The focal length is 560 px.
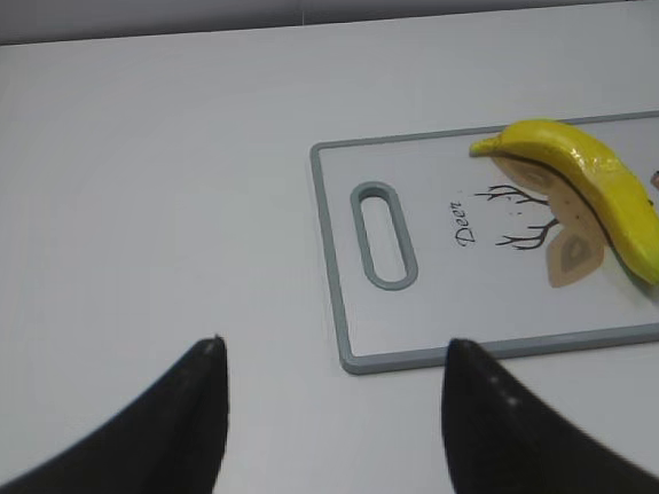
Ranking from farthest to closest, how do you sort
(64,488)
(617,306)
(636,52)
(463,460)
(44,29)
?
(44,29), (636,52), (617,306), (463,460), (64,488)

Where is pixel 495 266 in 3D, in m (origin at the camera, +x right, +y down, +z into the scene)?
(0.123, 0.014, 0.420)

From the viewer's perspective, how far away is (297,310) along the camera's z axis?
40.6cm

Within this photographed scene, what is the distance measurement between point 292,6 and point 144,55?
0.586ft

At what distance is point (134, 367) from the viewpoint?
38.2cm

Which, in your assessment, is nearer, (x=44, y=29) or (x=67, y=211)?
(x=67, y=211)

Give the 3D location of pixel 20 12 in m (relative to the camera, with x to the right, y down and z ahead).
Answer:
(-0.347, -0.264, 0.627)

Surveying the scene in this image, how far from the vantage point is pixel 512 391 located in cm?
9.5

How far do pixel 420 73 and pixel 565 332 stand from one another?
319mm

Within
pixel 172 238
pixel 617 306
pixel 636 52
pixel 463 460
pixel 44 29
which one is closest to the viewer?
pixel 463 460

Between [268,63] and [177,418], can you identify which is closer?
[177,418]

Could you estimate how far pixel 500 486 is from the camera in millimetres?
88

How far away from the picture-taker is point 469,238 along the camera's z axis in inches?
17.21

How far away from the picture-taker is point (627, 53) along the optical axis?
0.596 metres

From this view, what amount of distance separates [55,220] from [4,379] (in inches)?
5.65

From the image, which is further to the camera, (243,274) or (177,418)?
(243,274)

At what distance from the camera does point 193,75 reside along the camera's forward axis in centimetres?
60.0

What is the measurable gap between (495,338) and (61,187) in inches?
15.05

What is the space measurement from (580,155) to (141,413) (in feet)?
1.440

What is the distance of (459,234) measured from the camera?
0.440 m

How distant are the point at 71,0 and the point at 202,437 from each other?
26.13 inches

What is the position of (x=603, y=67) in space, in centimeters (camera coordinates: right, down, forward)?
(28.1, -18.5, 58.1)

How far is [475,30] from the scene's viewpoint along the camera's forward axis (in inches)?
25.00
